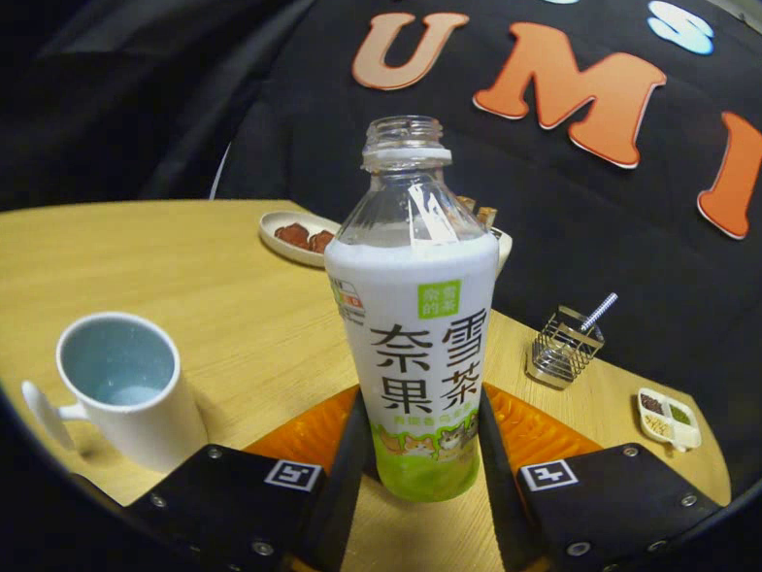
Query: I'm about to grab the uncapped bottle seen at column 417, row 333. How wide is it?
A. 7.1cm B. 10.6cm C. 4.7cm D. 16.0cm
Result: C
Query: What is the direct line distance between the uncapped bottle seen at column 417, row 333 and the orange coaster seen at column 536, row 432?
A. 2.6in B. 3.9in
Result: A
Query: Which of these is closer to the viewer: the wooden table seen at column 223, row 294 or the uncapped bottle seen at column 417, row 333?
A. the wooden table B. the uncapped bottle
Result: B
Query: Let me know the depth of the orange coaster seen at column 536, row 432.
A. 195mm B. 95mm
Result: B
